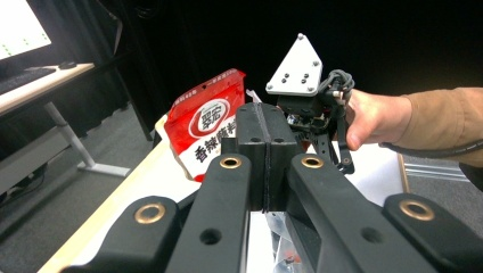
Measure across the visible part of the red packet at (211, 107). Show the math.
Physical span: about 16.8 cm
Opposite edges: (178, 155), (238, 71)
Span in the image = sqrt((238 - 178)^2 + (155 - 71)^2) = 103 px
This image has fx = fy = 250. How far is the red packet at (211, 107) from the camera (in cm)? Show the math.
Distance from the camera = focal length * physical span / span in the image = 250 * 16.8 / 103 = 40.8 cm
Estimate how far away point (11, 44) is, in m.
1.38
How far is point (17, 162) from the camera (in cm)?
138.9
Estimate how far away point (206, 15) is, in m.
1.22
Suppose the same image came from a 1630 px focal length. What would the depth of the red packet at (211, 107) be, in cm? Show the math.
Distance from the camera = focal length * physical span / span in the image = 1630 * 16.8 / 103 = 265.9 cm
